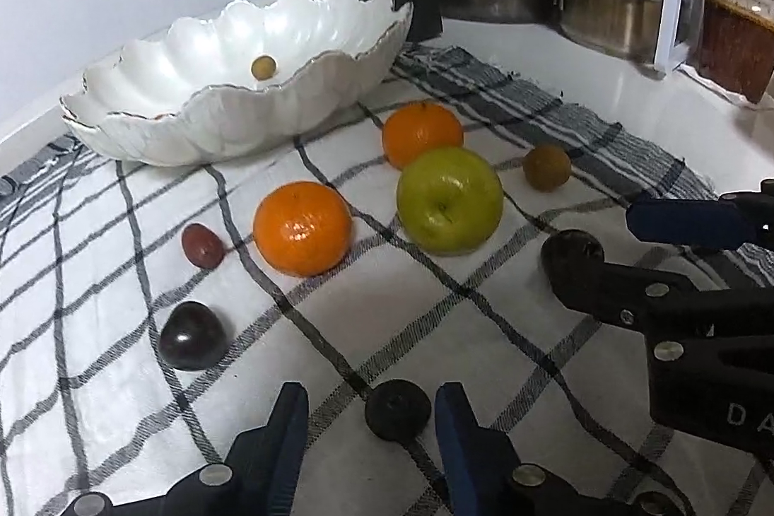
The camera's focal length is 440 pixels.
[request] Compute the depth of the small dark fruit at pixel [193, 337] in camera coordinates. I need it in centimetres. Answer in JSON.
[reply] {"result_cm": 15.9}
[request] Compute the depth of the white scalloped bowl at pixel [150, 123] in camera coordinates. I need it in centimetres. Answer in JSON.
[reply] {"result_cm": 20.4}
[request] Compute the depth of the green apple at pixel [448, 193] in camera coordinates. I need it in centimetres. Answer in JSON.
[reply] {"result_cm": 17.2}
